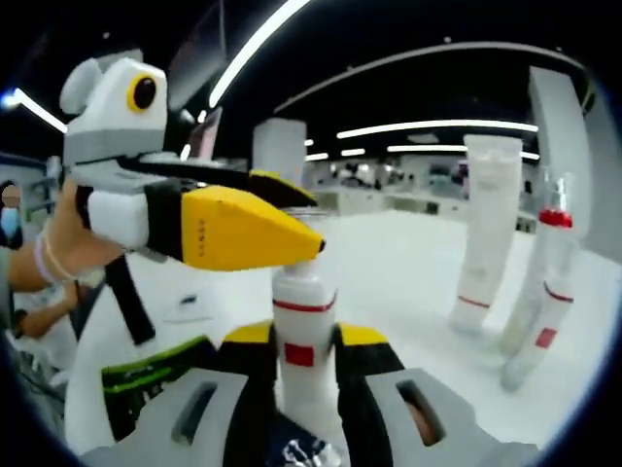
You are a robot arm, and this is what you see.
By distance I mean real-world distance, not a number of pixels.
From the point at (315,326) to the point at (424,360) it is 12.4 cm.
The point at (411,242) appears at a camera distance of 46.2 cm.
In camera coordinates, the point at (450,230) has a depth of 58.1 cm.
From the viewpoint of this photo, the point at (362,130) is 443.5 cm away.
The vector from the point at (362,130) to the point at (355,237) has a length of 477.4 cm.
